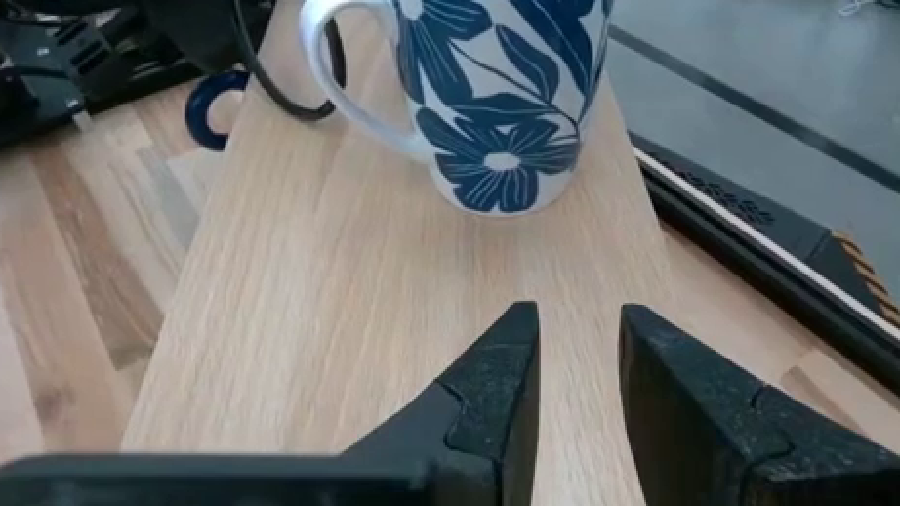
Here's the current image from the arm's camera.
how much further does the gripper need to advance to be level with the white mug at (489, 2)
94 millimeters.
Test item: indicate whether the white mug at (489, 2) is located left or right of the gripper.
Left.
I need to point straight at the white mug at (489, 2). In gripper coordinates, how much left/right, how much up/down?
Left by 18 millimeters / up by 52 millimeters.
